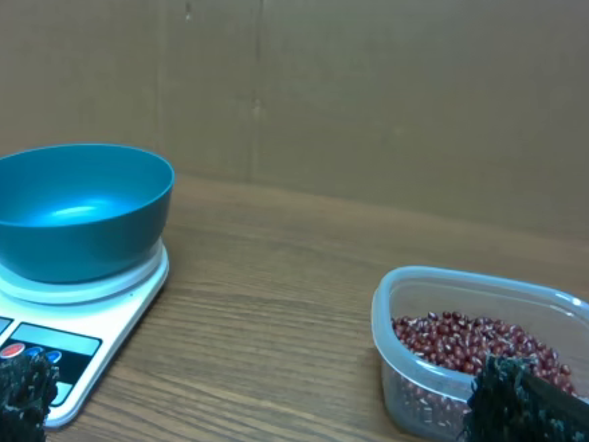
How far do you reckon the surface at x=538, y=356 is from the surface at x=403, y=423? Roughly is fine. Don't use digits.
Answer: eleven centimetres
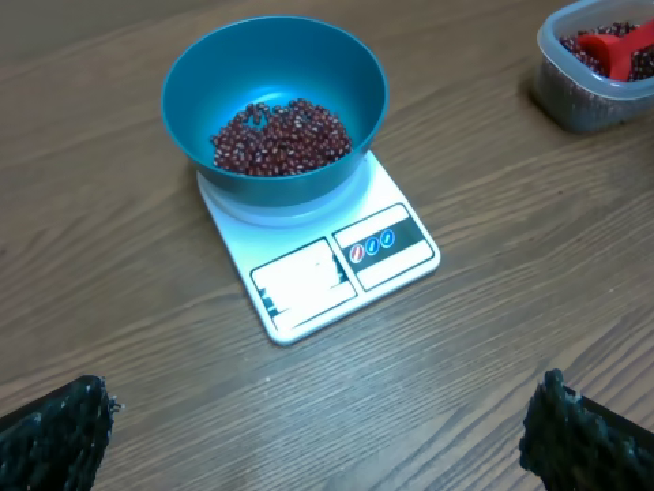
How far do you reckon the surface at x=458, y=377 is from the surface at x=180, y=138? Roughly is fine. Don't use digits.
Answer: twenty-seven centimetres
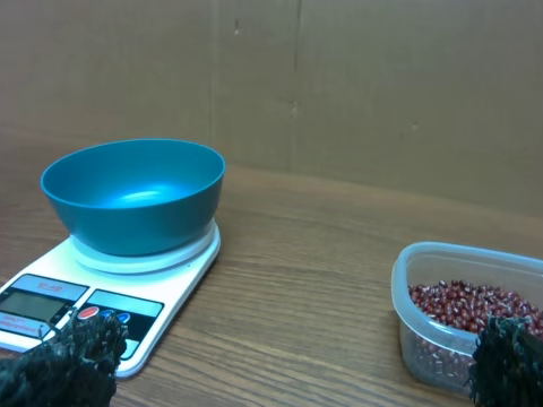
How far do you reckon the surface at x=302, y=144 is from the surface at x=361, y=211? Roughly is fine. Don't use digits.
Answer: sixteen centimetres
